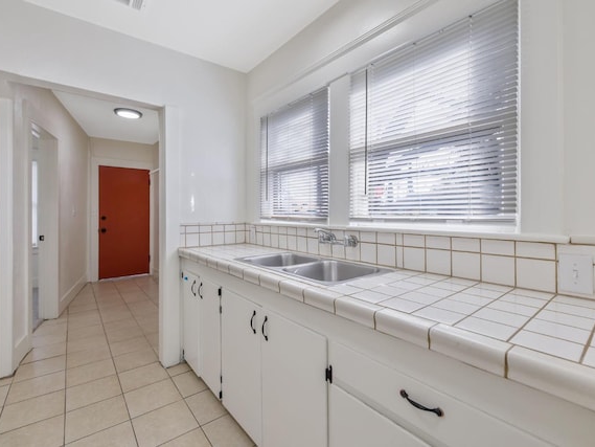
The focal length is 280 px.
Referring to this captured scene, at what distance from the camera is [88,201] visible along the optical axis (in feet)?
15.3

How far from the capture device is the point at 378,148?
1.64 m

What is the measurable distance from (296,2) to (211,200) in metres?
1.56

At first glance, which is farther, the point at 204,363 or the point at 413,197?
the point at 204,363

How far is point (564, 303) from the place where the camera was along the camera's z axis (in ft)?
3.08

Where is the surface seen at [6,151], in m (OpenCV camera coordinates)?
(-2.14, -0.53, 1.99)

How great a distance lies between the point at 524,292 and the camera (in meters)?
1.05

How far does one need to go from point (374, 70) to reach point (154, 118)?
330cm

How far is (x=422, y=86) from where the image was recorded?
144 centimetres

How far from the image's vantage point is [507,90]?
1.17 m

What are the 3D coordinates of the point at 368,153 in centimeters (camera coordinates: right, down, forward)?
(42, -42, 170)

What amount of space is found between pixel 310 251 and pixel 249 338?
2.62 ft

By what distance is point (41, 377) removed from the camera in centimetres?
201

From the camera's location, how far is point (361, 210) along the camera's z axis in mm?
1757

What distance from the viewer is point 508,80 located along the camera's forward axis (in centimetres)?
116

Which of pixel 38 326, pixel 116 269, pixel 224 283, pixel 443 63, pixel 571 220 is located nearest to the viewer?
pixel 571 220

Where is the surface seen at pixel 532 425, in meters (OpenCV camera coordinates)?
(0.48, 0.41, 0.59)

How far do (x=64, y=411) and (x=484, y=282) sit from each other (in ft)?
7.94

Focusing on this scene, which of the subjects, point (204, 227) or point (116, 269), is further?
point (116, 269)

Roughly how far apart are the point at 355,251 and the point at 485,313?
90cm

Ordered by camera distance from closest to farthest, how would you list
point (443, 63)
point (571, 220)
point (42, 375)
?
point (571, 220) → point (443, 63) → point (42, 375)

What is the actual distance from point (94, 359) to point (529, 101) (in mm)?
3214

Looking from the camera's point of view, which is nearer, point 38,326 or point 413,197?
point 413,197
